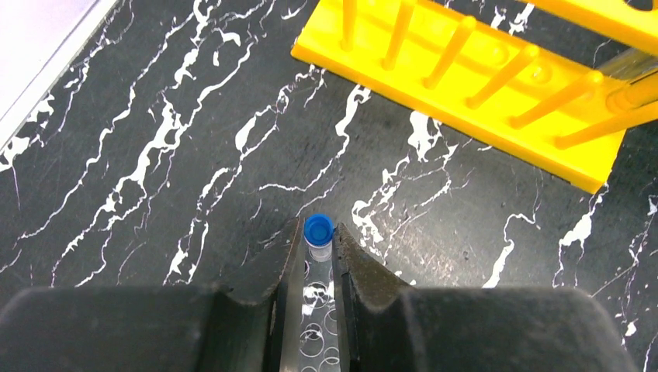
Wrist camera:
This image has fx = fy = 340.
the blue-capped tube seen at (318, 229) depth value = 5.1 inches.
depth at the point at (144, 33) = 10.2 inches.
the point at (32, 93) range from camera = 10.0 inches.
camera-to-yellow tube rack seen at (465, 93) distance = 9.0 inches.
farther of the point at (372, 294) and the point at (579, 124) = The point at (579, 124).
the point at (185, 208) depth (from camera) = 9.3 inches.
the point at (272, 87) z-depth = 9.8 inches.
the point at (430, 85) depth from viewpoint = 8.9 inches.
